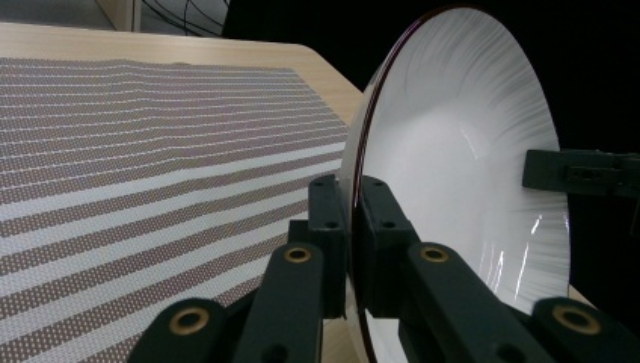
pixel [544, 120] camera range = 0.194 meters.
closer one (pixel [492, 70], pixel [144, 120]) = Pixel [492, 70].
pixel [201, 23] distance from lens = 1.768 meters.
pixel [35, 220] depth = 0.186 meters.
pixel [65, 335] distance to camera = 0.156 meters.
